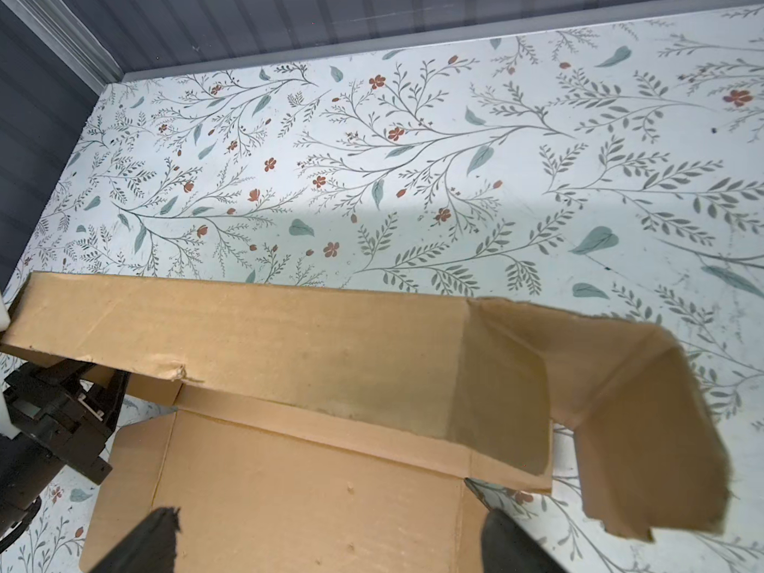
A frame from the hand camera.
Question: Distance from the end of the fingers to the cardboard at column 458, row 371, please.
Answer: approx. 0.061 metres

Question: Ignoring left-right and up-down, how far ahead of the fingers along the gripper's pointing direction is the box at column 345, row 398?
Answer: approx. 0.039 metres

